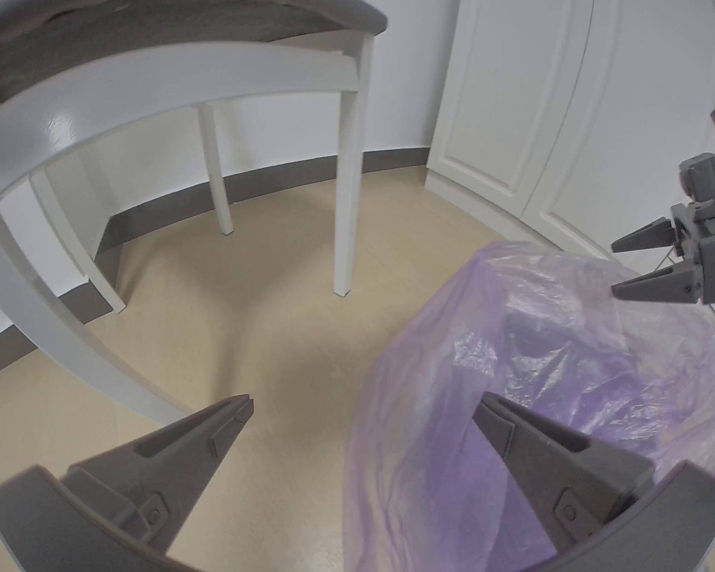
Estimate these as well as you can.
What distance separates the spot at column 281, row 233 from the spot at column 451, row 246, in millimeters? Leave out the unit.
465

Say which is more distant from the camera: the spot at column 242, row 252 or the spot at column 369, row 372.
spot at column 242, row 252

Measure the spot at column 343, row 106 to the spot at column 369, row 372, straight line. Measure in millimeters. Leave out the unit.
375

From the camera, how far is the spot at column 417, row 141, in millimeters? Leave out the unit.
987

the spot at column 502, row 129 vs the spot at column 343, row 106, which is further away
spot at column 502, row 129

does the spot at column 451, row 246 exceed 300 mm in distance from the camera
Yes

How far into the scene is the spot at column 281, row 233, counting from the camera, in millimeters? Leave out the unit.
596

